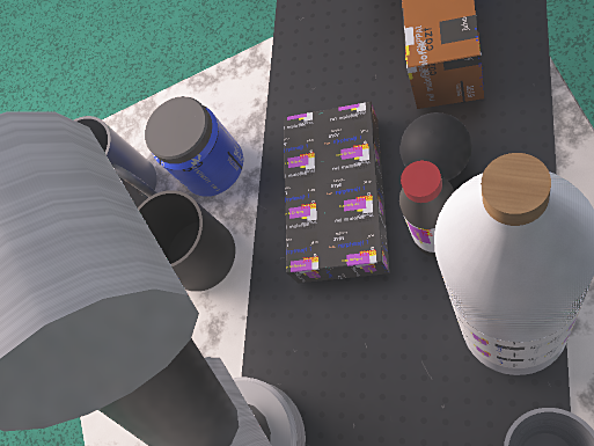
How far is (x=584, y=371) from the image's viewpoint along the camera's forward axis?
556 millimetres

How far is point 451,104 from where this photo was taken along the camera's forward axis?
67.2cm

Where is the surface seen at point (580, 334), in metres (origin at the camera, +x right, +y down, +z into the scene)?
(0.238, 0.094, 0.567)

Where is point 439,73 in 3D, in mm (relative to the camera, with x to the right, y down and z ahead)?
(131, -138, 622)

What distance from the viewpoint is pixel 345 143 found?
648 millimetres

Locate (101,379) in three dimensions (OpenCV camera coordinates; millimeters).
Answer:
(-73, 58, 244)

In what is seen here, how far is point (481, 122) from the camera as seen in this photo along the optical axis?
2.154ft

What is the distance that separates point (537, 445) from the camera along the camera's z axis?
1.777 feet

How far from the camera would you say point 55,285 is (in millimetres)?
204

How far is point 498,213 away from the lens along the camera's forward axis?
307 millimetres

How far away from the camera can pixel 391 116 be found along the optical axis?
27.05 inches

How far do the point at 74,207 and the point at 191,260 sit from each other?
0.394 m

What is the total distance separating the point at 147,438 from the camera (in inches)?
15.09
